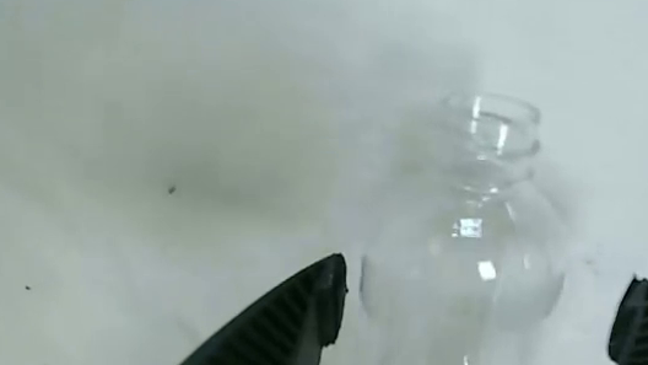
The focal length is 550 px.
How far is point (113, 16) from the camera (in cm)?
12.6
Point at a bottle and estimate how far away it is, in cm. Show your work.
Location: (449, 275)
Endpoints: (361, 298), (546, 313)
Size in the image = sqrt((546 - 361)^2 + (313 - 298)^2) = 186 px
True size: about 5.1 cm
Depth = focal length * true size / size in the image = 550 * 5.1 / 186 = 15.1 cm
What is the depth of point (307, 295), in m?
0.118
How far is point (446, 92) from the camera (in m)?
0.131
